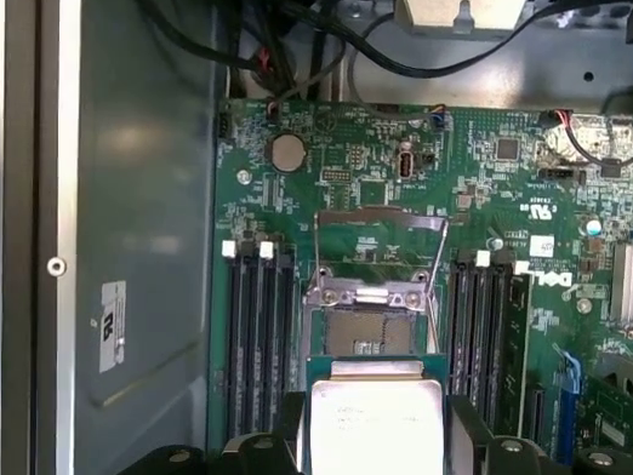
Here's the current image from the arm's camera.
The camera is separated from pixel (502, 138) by 262 mm.
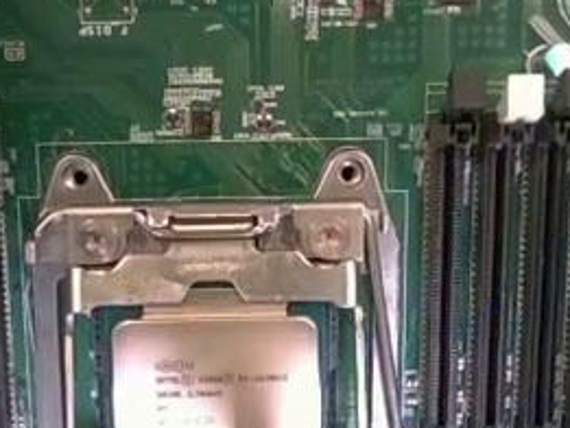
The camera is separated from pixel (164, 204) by 175 mm.
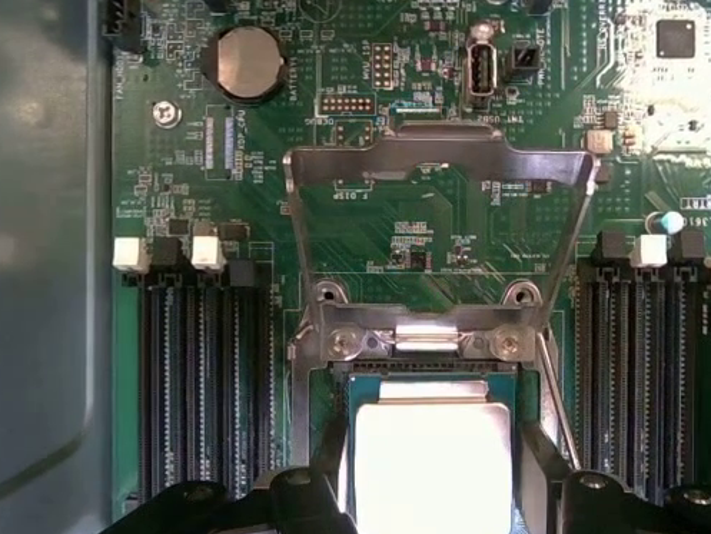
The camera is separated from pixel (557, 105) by 157 mm.
